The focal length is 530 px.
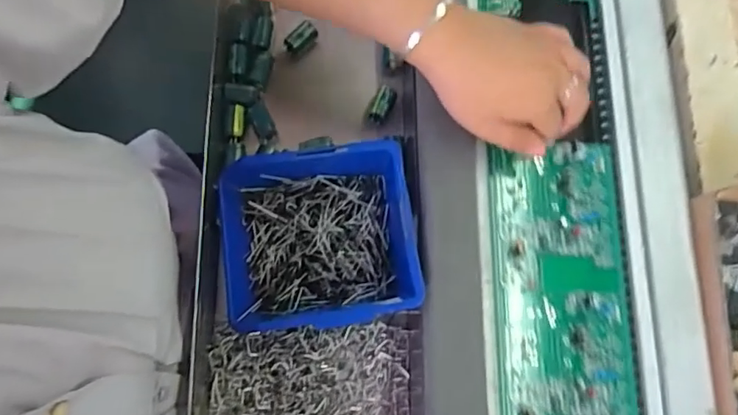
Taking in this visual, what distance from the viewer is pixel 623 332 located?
1.221 feet

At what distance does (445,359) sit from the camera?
360 millimetres

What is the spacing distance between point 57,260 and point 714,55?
48.9cm

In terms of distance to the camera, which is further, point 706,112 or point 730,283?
point 706,112

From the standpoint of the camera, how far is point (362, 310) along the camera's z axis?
0.349 metres

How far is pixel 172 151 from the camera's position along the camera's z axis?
49.2cm

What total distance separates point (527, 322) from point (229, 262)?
0.214 metres

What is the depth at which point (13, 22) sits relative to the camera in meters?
0.229

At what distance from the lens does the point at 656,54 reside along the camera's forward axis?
40.9 centimetres

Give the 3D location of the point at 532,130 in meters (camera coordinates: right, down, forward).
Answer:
(0.109, -0.051, 0.351)

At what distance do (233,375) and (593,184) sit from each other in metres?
0.298

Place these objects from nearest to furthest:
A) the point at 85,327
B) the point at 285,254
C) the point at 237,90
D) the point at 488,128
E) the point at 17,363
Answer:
the point at 17,363, the point at 85,327, the point at 488,128, the point at 285,254, the point at 237,90

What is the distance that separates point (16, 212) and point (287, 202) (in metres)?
0.186

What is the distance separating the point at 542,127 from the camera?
13.78 inches

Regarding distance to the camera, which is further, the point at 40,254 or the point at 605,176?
the point at 605,176

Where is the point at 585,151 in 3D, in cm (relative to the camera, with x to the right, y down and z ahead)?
(16.1, -4.1, 39.5)

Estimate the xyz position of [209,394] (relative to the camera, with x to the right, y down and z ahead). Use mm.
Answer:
(-115, 135, 384)

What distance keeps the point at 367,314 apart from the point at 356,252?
0.061 meters

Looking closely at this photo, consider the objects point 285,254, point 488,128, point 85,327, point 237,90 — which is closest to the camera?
point 85,327

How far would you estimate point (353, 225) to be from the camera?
0.395 meters

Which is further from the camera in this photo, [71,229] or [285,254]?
[285,254]

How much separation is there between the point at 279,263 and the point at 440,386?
0.142 metres

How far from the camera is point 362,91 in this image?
1.544 ft
